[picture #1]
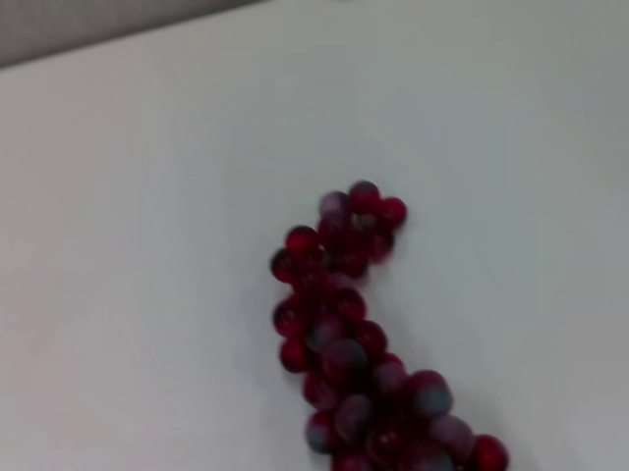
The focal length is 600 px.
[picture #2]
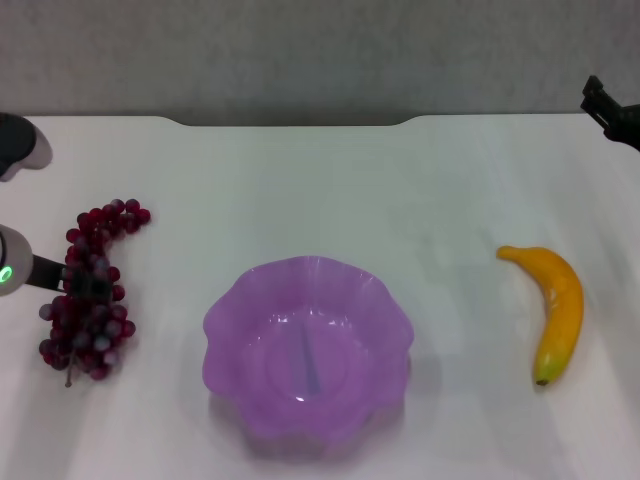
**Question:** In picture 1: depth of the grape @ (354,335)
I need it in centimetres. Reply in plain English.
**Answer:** It's roughly 25.8 centimeters from the lens.

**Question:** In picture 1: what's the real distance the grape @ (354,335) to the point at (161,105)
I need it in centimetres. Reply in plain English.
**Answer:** That's roughly 22.2 centimeters.

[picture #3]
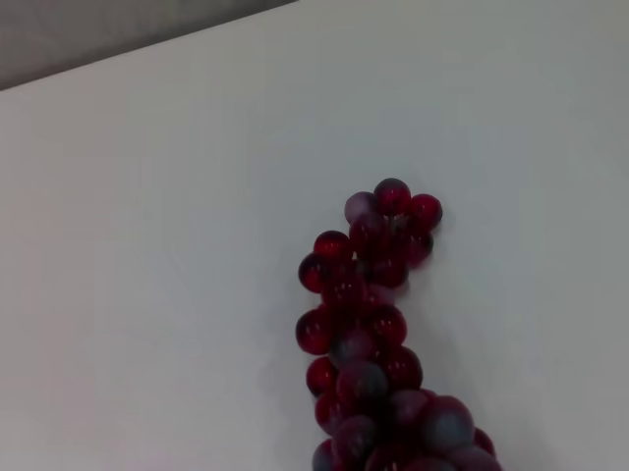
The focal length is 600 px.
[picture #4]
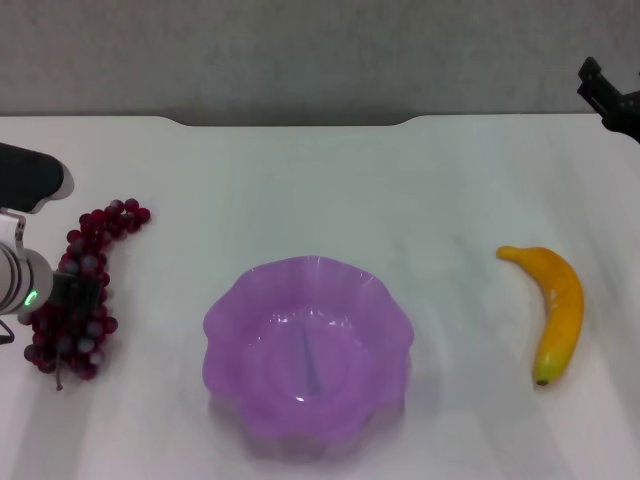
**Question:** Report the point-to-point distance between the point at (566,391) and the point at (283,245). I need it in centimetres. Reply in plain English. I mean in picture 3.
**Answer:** Around 14.2 centimeters, point to point.

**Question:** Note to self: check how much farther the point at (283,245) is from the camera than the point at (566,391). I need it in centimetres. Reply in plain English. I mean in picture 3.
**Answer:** That's about 6.7 centimeters.

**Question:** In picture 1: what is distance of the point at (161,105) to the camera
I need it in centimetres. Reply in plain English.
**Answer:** 39.6 centimeters from the camera.

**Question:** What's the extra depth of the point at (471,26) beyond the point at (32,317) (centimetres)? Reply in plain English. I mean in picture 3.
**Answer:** Close to 6.5 centimeters.

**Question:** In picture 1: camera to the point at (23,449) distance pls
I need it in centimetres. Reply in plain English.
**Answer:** Maybe 28.1 centimeters.

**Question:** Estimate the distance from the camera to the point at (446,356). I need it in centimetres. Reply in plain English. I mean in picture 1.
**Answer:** It's about 28.1 centimeters away.

